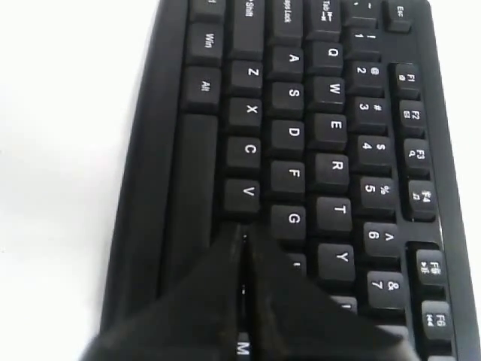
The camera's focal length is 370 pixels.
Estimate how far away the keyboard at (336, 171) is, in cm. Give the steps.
Real span ≈ 14.4 cm
Endpoints: (128, 152), (455, 183)
Span in the image = √((455 − 128)² + (183 − 152)²) = 328 px
Distance from the camera = focal length × real span ÷ span in the image = 370 × 14.4 ÷ 328 = 16.2 cm
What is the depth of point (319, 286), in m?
0.143
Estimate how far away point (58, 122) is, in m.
0.173
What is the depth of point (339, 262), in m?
0.145
